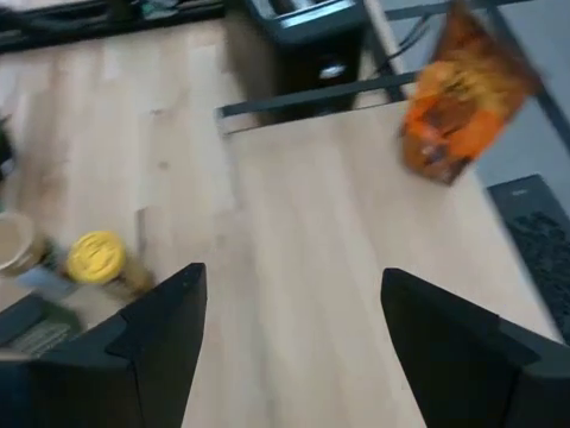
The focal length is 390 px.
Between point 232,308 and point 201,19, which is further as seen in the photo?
point 201,19

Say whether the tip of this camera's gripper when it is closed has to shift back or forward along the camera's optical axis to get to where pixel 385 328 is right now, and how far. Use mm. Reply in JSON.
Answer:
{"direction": "forward", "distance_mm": 166}

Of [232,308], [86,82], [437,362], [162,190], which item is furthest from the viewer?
[86,82]

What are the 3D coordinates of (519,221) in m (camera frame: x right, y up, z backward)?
(0.386, -0.013, -0.659)

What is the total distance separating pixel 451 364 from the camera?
77 millimetres

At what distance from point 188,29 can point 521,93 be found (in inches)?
21.27

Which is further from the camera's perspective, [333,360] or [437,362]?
[333,360]

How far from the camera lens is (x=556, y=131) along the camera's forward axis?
57.11 inches

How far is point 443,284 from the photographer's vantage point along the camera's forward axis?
0.289m

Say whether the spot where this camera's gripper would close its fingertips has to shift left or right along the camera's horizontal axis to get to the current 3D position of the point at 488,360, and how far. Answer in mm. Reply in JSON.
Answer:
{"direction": "right", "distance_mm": 31}

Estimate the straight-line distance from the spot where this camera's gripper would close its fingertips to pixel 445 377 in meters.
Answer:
0.044

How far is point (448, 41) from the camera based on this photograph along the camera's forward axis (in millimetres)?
265

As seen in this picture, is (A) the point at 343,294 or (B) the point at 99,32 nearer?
(A) the point at 343,294

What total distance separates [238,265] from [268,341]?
0.183 m

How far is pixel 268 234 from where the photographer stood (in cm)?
30.6

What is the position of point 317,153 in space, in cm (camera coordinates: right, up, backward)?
(2.8, 5.2, -33.9)

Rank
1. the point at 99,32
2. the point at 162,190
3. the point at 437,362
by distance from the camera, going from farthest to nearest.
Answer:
the point at 99,32 > the point at 162,190 > the point at 437,362

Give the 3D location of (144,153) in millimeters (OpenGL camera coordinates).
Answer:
(-193, 82, -514)

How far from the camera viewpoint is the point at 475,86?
25.8 centimetres

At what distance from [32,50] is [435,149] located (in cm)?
64.4

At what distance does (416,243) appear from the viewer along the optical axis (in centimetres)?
30.3

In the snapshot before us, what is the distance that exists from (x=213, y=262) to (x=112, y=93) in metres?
0.315

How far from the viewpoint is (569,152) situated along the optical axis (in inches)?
55.44

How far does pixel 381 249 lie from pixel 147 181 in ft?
1.075

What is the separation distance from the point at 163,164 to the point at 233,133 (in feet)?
0.649

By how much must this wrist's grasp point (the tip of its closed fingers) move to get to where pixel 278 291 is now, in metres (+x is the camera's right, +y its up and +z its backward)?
(-0.009, -0.038, -0.176)

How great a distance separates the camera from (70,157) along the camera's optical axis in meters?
0.512
